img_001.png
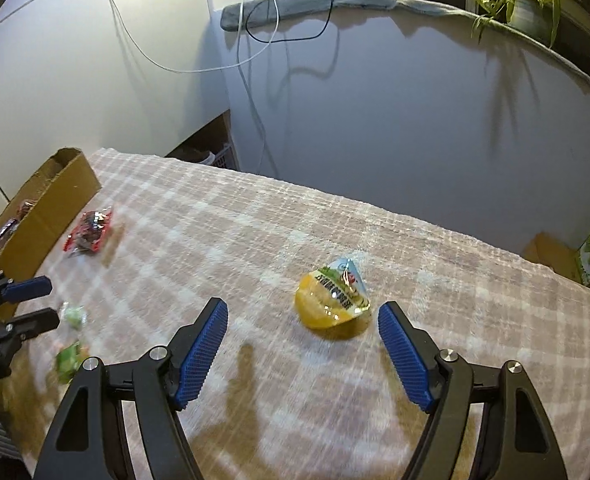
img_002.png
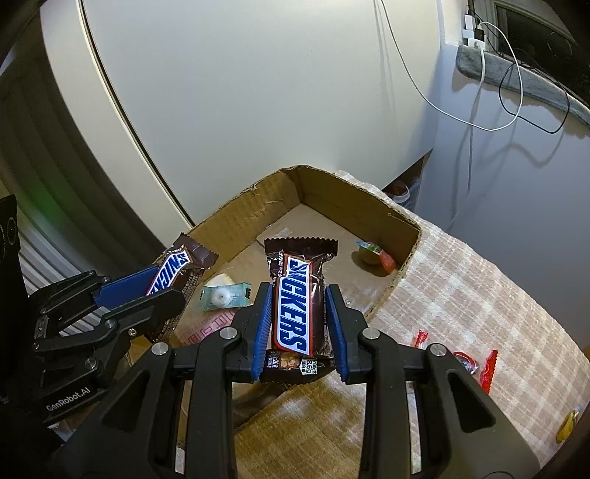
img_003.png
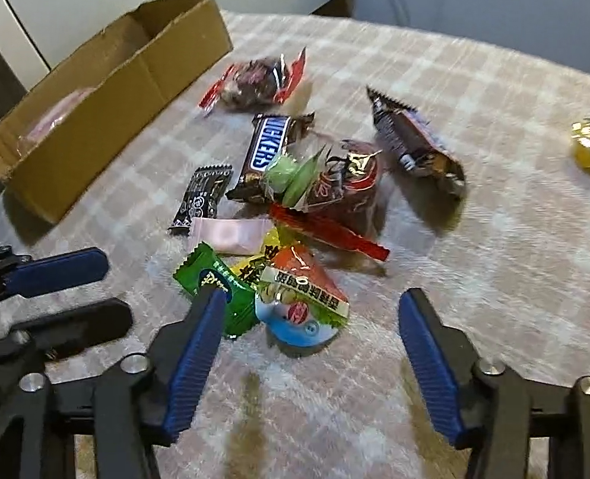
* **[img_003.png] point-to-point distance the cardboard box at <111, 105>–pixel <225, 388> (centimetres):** 23.2
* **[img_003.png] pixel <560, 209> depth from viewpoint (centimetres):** 15.2
